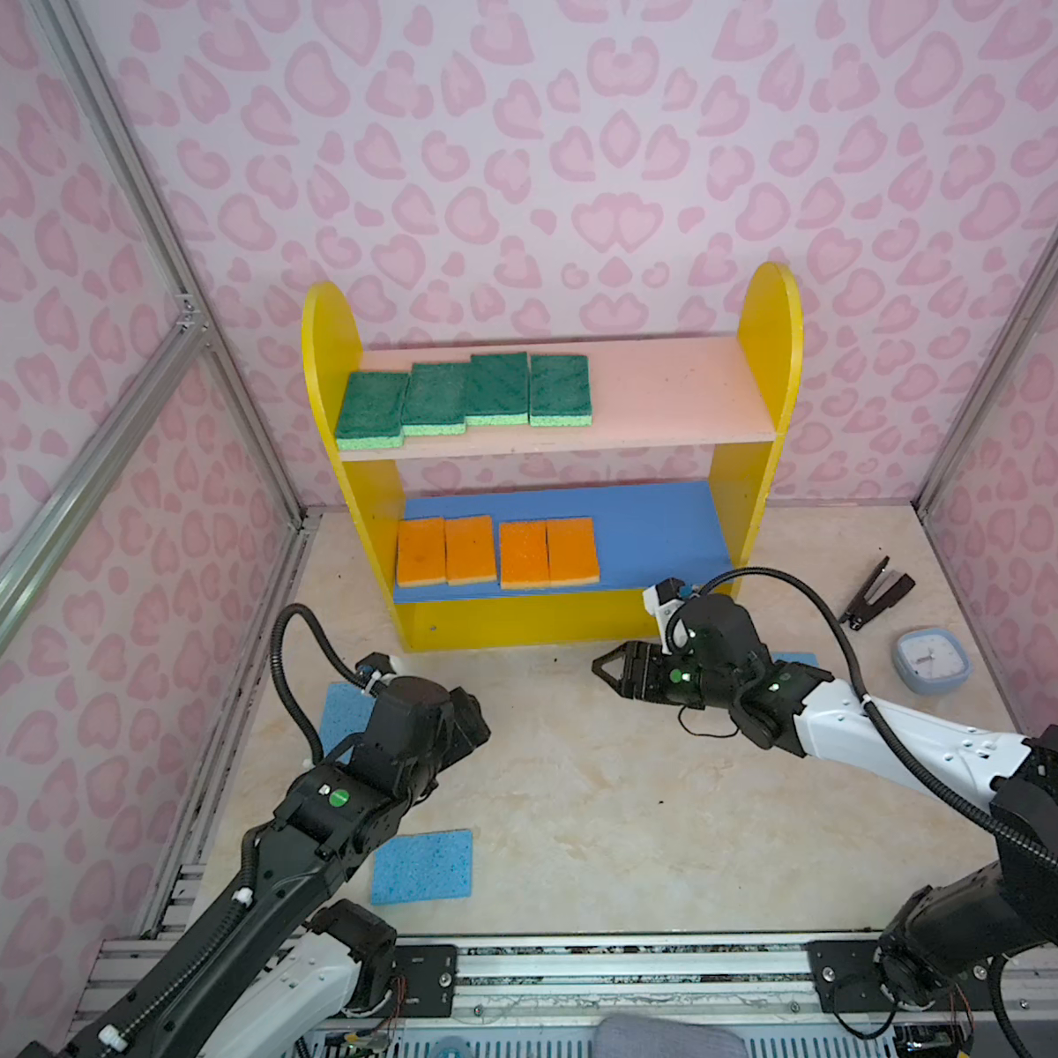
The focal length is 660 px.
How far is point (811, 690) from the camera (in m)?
0.62
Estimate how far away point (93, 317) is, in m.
0.78
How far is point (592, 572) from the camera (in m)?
0.94
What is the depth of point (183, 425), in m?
0.95
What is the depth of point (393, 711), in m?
0.58
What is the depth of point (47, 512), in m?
0.68
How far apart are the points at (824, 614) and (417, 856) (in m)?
0.57
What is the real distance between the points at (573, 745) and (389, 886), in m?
0.29
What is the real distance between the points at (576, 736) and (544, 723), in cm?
5.0
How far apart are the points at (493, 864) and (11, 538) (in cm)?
64.2
